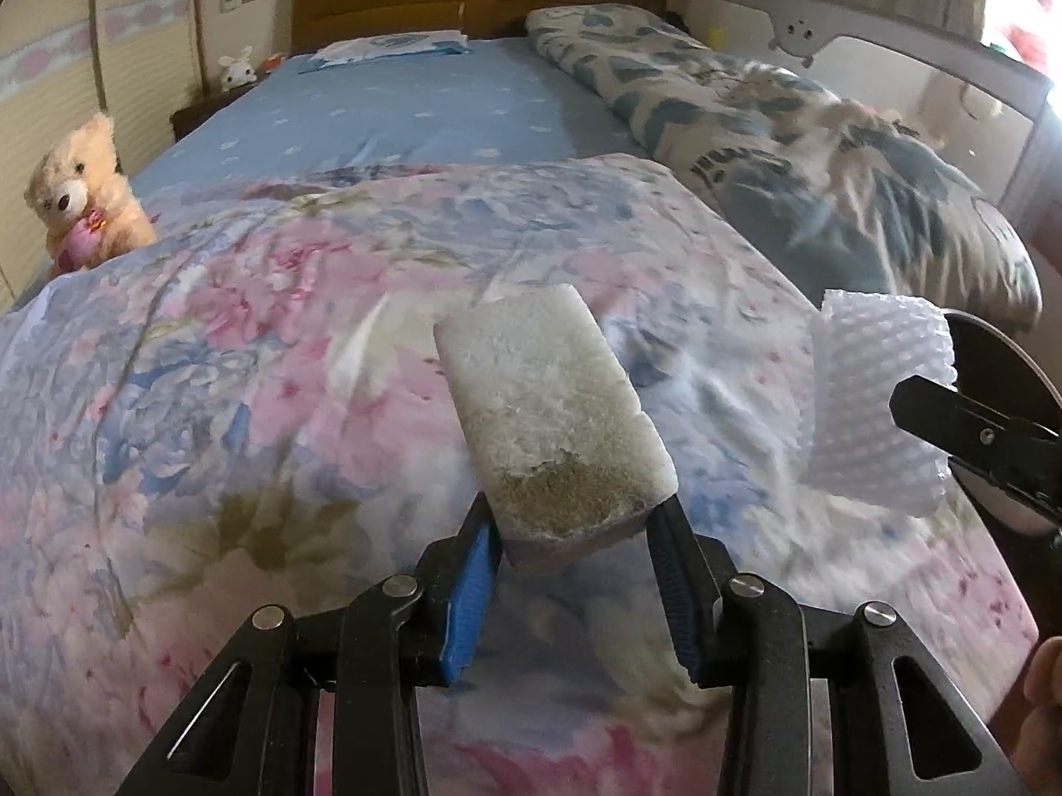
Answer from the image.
### Would a ruler show the dirty white sponge block as wider than 110 mm?
A) Yes
B) No
B) No

### which is deeper the blue-patterned duvet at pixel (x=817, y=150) or the floral quilt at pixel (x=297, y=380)
A) the floral quilt
B) the blue-patterned duvet
B) the blue-patterned duvet

### Where along the depth axis is the dirty white sponge block, counting from the camera?
A) 235 mm
B) 116 mm
C) 476 mm
D) 58 mm
B) 116 mm

### If you measured straight from the dirty white sponge block at pixel (x=550, y=403) to the blue-patterned duvet with a ruler, what would you get?
A) 1084 mm
B) 538 mm
C) 267 mm
D) 132 mm
B) 538 mm

